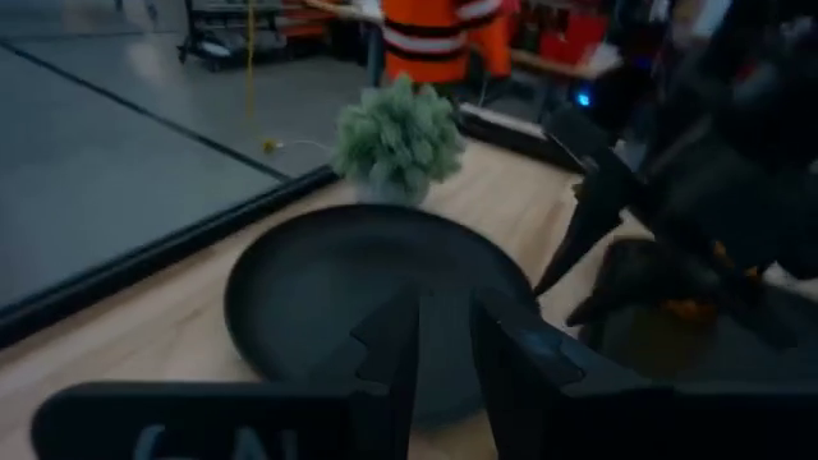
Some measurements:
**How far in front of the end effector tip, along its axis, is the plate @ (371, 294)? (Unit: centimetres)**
Around 22.7 cm to go.

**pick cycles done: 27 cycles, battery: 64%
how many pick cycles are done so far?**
27 cycles

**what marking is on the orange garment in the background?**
dark and pale horizontal stripes

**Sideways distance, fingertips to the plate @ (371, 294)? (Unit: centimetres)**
For the plate @ (371, 294): 4.7 cm left.

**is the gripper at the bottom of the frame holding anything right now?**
No, its jaws are open with nothing held between them.

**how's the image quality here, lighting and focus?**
dim and blurry

